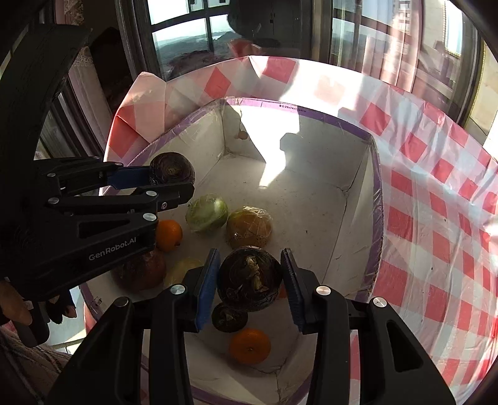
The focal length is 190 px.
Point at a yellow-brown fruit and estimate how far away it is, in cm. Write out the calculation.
Pixel: (249, 227)
Opposite edges: (226, 227), (272, 226)
Apparent span = √((272 - 226)² + (227 - 226)²) = 46 px
Real span ≈ 5.9 cm
Distance from the camera = focal length · real span / apparent span = 190 · 5.9 / 46 = 24.4 cm
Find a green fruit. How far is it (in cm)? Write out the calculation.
Pixel: (207, 213)
Opposite edges: (185, 218), (228, 208)
Apparent span = √((228 - 185)² + (218 - 208)²) = 44 px
Real span ≈ 5.9 cm
Distance from the camera = focal length · real span / apparent span = 190 · 5.9 / 44 = 25.5 cm
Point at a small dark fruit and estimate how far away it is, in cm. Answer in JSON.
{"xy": [229, 318], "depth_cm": 17.7}
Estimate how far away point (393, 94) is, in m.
0.243
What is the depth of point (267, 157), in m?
0.333
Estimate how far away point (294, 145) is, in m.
0.288
